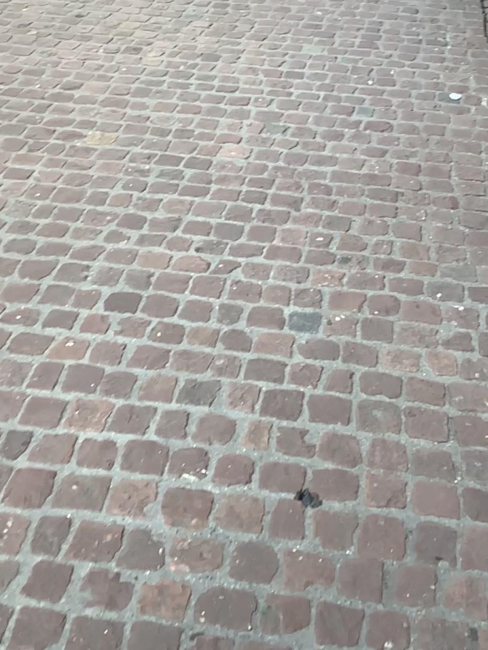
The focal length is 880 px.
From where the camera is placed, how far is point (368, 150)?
309 cm

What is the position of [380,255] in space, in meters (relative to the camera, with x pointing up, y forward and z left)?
(0.20, 2.56, -0.40)

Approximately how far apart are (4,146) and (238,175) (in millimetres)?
852

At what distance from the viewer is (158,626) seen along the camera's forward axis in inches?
64.4

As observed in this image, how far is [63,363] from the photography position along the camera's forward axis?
219 centimetres

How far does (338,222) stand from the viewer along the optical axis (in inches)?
107

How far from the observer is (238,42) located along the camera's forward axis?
3.90 m

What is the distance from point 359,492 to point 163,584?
445mm

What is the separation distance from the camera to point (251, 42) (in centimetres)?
391

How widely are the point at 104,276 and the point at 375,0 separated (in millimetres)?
2658

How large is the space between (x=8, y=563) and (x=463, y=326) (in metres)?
1.25

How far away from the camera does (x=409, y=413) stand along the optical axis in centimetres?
205

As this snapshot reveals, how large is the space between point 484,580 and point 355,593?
246mm

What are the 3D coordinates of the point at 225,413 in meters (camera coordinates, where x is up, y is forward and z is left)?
(-0.20, 2.06, 0.04)

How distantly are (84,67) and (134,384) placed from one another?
6.51ft

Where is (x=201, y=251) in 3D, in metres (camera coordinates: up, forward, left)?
(0.22, 2.59, 0.13)

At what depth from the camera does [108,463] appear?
6.38 feet

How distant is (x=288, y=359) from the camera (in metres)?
2.20
